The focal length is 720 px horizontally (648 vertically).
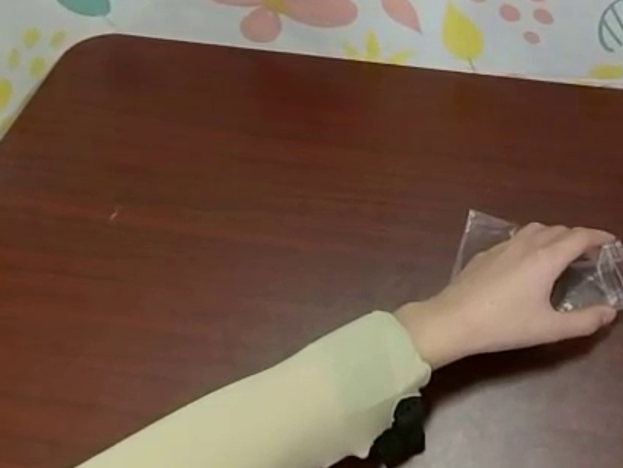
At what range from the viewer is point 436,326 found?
467 millimetres

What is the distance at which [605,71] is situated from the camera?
0.62m

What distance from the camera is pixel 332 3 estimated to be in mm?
629

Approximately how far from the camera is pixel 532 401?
51.9cm

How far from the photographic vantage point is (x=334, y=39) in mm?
691

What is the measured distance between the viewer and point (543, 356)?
532 millimetres

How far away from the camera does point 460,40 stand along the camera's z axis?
0.63m

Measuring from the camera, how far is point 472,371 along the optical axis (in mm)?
540

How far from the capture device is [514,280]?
0.49 metres
